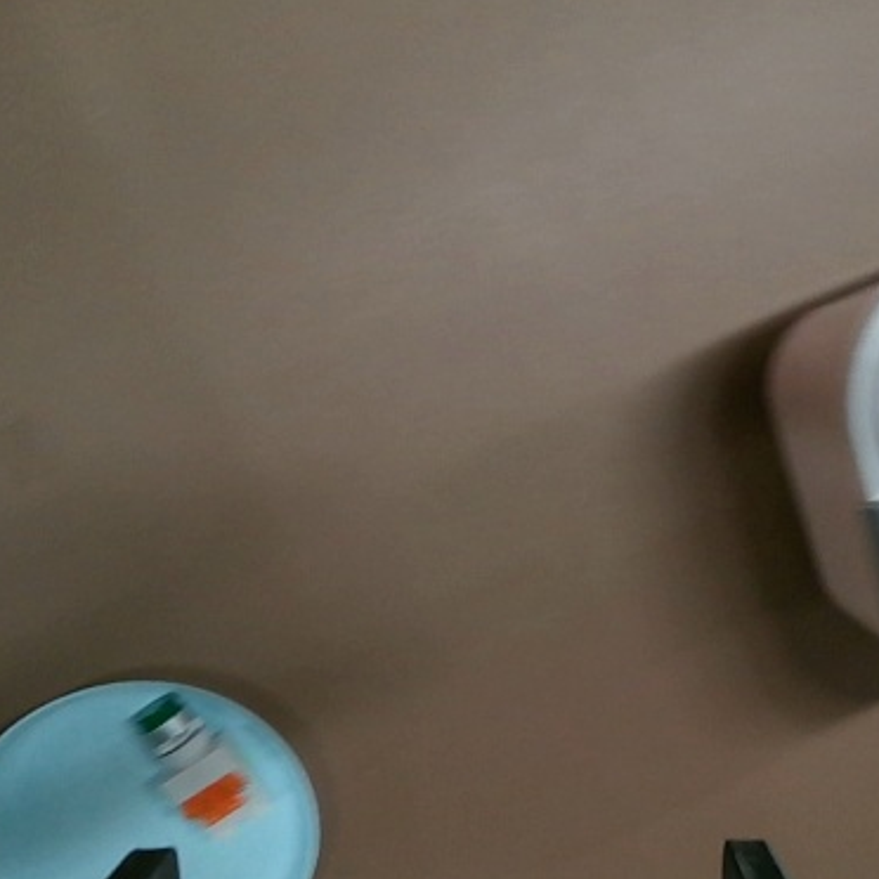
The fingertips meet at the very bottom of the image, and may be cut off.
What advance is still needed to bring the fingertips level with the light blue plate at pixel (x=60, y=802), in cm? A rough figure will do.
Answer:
Roughly 31 cm
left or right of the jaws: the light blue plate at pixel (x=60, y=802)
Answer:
Left
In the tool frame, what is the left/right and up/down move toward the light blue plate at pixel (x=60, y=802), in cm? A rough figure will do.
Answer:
Left 23 cm; down 12 cm
